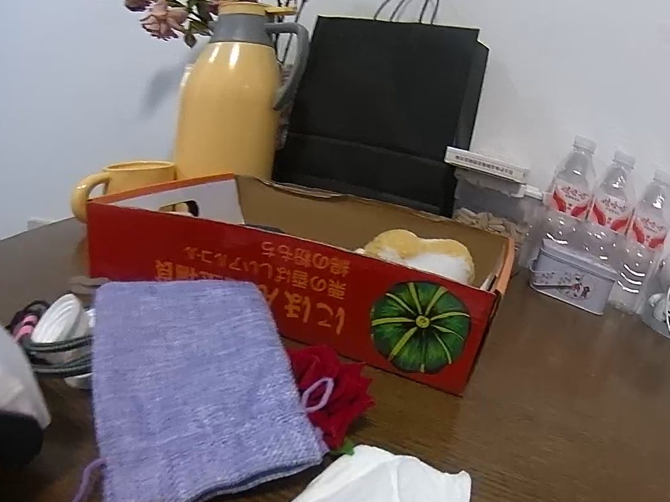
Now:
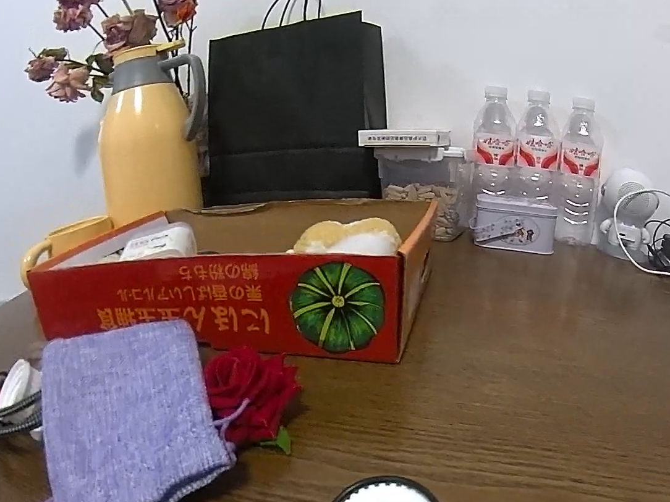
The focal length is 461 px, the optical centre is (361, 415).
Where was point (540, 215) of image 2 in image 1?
[600, 275]
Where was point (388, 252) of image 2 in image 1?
[465, 279]
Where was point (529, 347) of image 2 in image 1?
[580, 409]
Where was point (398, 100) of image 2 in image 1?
[487, 125]
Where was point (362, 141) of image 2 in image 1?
[449, 158]
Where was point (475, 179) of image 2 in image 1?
[543, 223]
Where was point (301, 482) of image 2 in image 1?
hidden
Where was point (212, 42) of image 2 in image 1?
[320, 19]
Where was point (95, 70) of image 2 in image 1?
[193, 14]
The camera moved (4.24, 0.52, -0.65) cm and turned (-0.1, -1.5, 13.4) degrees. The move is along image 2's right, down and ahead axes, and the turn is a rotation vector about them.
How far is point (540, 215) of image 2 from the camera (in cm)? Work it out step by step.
Same point in image 1: (600, 275)
Lens distortion: too large to triangulate
Estimated depth: about 50.7 cm
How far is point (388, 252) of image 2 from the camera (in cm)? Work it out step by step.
Same point in image 1: (465, 279)
Lens distortion: too large to triangulate
Estimated depth: about 36.3 cm
